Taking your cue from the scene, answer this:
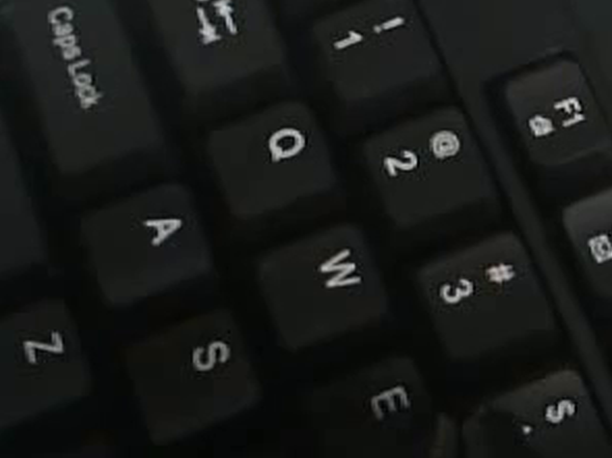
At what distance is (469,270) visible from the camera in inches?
5.13

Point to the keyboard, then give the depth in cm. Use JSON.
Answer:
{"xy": [158, 235], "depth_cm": 13.7}

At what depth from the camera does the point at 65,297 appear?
0.137m

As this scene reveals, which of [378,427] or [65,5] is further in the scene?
[65,5]

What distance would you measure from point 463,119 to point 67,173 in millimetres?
53

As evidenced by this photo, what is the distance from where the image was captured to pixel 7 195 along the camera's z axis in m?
0.141

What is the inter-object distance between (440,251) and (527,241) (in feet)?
0.038

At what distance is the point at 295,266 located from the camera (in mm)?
133

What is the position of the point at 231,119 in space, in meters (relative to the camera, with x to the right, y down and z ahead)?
(-0.010, -0.015, 0.141)

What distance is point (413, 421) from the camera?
4.96 inches

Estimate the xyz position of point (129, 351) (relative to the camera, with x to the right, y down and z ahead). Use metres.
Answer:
(-0.022, 0.015, 0.133)

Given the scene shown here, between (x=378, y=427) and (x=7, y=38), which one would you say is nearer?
(x=378, y=427)

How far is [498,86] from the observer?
137 millimetres

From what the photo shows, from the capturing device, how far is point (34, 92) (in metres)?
0.144

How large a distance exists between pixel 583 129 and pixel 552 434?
0.134ft

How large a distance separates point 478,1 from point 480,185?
0.028 m

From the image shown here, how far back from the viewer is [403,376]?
0.128m
